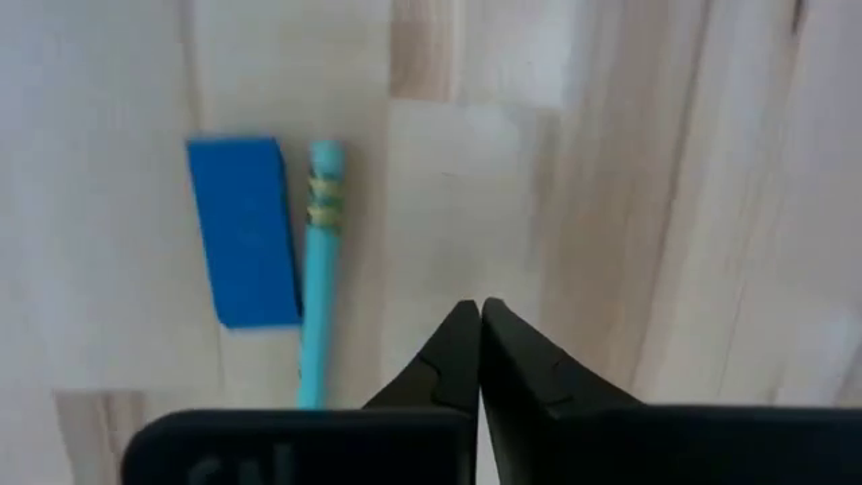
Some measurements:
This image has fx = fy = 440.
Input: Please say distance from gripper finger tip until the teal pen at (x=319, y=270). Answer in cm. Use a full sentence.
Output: The straight-line distance between the gripper tips and the teal pen at (x=319, y=270) is 4.1 centimetres.
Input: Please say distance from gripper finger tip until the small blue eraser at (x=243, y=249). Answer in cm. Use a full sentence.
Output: The straight-line distance between the gripper tips and the small blue eraser at (x=243, y=249) is 5.9 centimetres.
